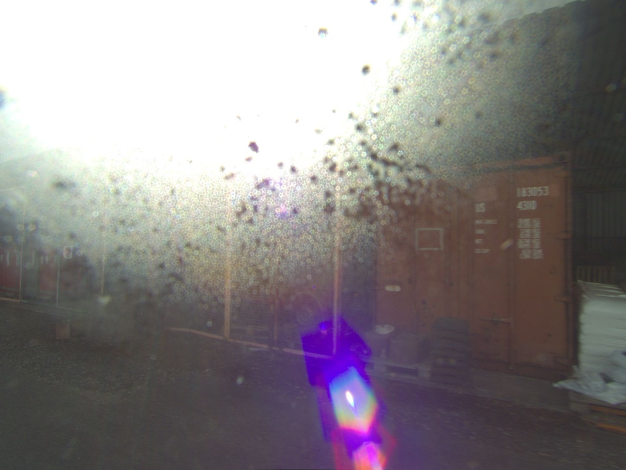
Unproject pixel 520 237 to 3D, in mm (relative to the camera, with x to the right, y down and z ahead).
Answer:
(2541, 29, 4836)

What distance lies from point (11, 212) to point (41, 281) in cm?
2184

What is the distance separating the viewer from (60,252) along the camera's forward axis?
9507mm

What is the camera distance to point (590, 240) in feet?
51.1

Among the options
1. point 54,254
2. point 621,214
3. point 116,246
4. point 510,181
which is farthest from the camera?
point 621,214

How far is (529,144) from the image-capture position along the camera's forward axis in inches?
462

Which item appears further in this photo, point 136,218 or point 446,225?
point 136,218

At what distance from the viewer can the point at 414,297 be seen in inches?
213

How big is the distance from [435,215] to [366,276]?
70.9 inches

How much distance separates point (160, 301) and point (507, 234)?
5.56 m

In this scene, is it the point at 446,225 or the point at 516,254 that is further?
the point at 446,225

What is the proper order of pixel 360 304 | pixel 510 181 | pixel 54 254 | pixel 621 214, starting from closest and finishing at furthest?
pixel 510 181 → pixel 360 304 → pixel 54 254 → pixel 621 214

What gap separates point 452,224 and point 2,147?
1250 centimetres

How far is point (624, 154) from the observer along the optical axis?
1221 centimetres

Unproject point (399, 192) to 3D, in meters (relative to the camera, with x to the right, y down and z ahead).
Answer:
(1.25, -0.59, 5.64)

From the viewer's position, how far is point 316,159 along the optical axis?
562 inches

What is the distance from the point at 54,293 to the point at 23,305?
0.85 m

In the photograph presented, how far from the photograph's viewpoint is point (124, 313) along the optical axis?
609cm

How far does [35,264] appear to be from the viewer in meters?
11.1

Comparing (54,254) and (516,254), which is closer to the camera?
(516,254)

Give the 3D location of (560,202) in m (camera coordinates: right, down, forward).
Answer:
(2.90, -0.37, 4.65)

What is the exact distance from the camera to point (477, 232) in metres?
5.06

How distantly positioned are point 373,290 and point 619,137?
350 inches
